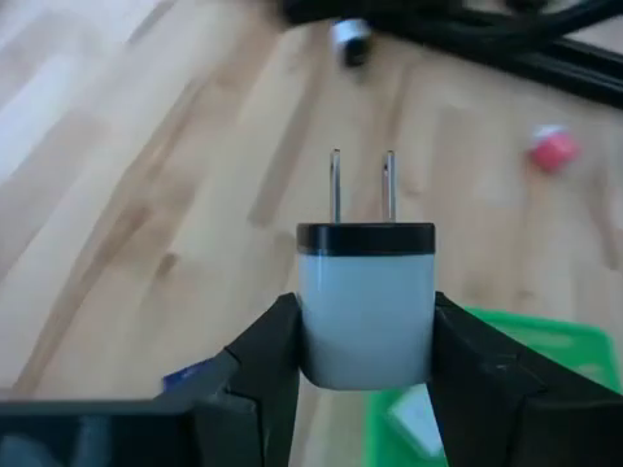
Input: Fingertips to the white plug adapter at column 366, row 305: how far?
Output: 27 mm
